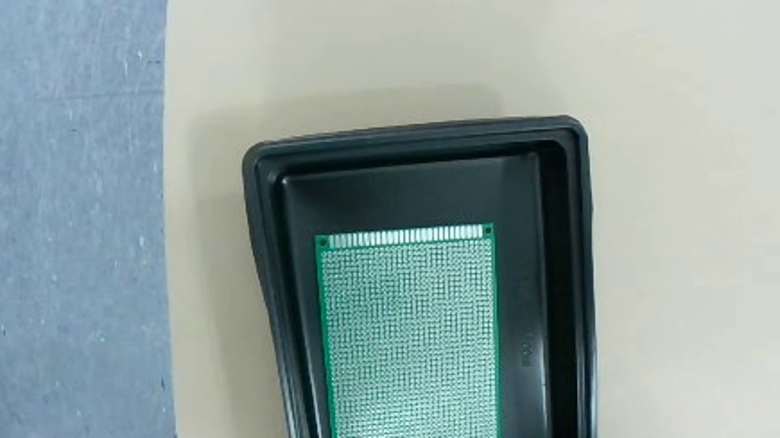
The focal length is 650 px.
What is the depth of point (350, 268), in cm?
27.6
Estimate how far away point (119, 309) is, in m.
1.100
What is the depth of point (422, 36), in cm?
26.8
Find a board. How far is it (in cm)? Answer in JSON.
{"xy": [409, 359], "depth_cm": 28.7}
